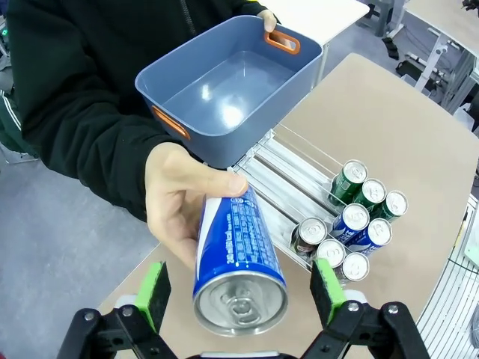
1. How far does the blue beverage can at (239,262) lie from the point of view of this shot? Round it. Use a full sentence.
The range from the camera to the blue beverage can at (239,262) is 12 centimetres.
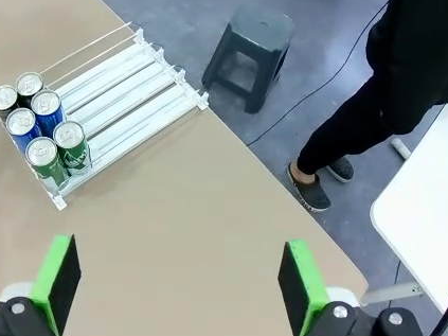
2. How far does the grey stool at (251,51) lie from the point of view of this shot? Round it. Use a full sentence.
The range from the camera to the grey stool at (251,51) is 157 centimetres.
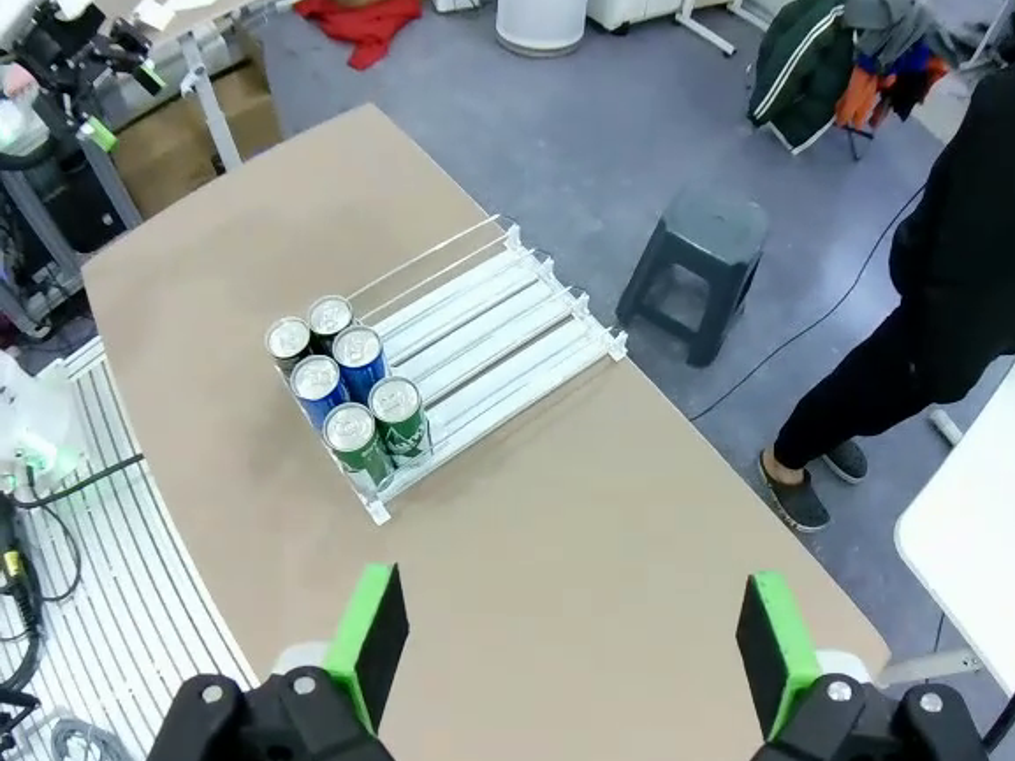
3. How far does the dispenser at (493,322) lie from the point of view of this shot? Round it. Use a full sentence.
The range from the camera to the dispenser at (493,322) is 82 centimetres.
